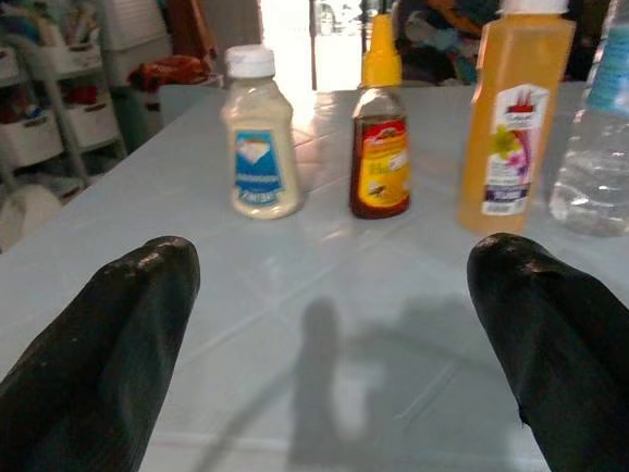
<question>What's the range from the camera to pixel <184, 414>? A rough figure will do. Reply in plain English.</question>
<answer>Somewhere near 22 centimeters.</answer>
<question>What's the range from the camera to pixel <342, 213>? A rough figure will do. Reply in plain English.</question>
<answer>Somewhere near 41 centimeters.</answer>
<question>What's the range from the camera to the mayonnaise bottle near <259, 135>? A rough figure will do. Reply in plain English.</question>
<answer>Somewhere near 36 centimeters.</answer>
